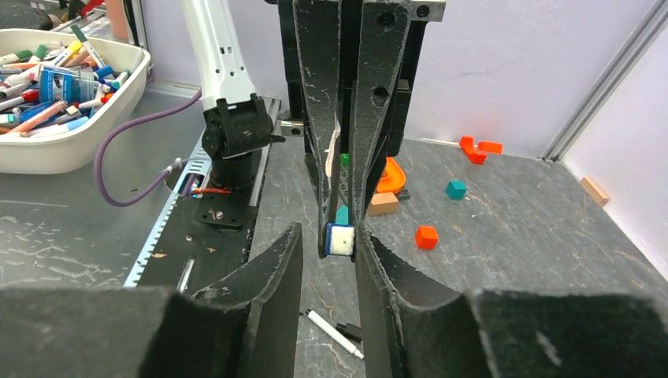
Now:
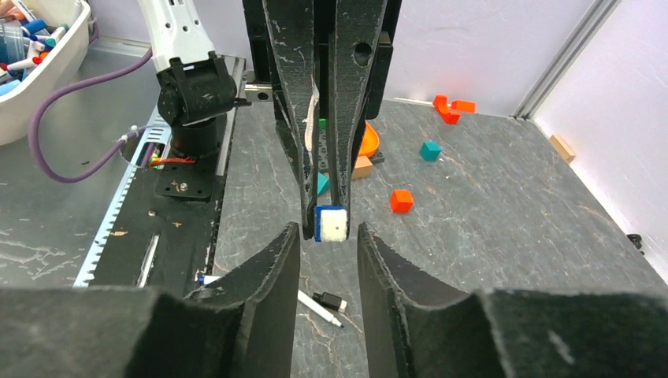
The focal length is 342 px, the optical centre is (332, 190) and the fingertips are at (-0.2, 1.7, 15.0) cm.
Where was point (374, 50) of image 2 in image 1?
[391, 94]
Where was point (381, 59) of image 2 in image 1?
[400, 102]
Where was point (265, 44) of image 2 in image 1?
[299, 87]
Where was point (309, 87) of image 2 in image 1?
[332, 123]
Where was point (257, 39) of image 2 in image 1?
[293, 83]
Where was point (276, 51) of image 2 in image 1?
[306, 92]
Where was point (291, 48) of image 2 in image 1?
[319, 89]
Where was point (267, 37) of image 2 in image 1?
[300, 80]
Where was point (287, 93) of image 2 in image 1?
[313, 127]
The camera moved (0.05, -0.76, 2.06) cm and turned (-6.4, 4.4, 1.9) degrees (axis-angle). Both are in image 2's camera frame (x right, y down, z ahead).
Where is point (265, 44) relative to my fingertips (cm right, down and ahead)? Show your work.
Same point in image 1: (299, 87)
Lens distortion: small
Corrected for the turn = (299, 87) rotated by (6.4, -4.4, -1.9) degrees = (266, 44)
Parallax in x = 266 − 265 = 1 px, too small to triangulate
Estimated depth ≈ 16.5 cm
Right of the camera = (x − centre x) × depth / focal length = (265 − 332) × 16.5 / 342 = -3.2 cm
Down from the camera = (y − centre y) × depth / focal length = (44 − 190) × 16.5 / 342 = -7.0 cm
From the fingertips = (right, down, depth) − fingertips = (-3.2, -7.0, 16.5) − (-0.2, 1.7, 15.0) = (-3.0, -8.7, 1.5) cm
Between the fingers? no
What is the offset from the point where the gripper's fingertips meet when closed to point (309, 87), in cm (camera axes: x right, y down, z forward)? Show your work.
Same point in image 1: (332, 123)
Lens distortion: small
Corrected for the turn = (332, 123) rotated by (6.4, -4.4, -1.9) degrees = (302, 82)
Parallax in x = 302 − 309 = -7 px, too small to triangulate
Estimated depth ≈ 14.1 cm
Right of the camera = (x − centre x) × depth / focal length = (309 − 332) × 14.1 / 342 = -0.9 cm
Down from the camera = (y − centre y) × depth / focal length = (87 − 190) × 14.1 / 342 = -4.2 cm
From the fingertips = (right, down, depth) − fingertips = (-0.9, -4.2, 14.1) − (-0.2, 1.7, 15.0) = (-0.7, -5.9, -0.9) cm
Between the fingers? no
